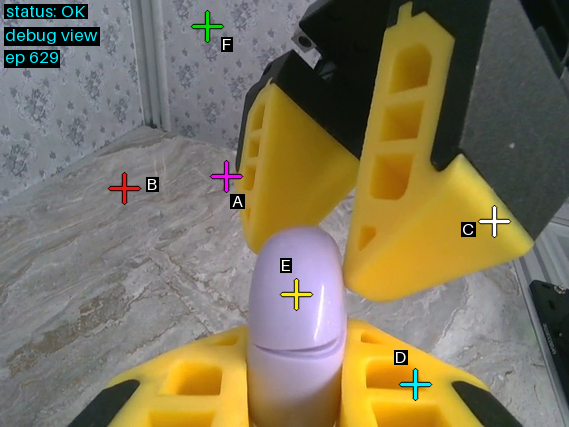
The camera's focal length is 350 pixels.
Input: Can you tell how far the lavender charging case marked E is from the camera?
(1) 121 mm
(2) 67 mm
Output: 2
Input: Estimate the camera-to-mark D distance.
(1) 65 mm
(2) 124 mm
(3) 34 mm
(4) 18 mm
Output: 1
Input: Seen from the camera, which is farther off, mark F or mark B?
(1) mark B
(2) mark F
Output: 2
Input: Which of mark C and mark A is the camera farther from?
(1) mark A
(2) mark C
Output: 1
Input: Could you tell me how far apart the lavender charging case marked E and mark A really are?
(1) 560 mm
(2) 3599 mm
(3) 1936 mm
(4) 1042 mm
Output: 1
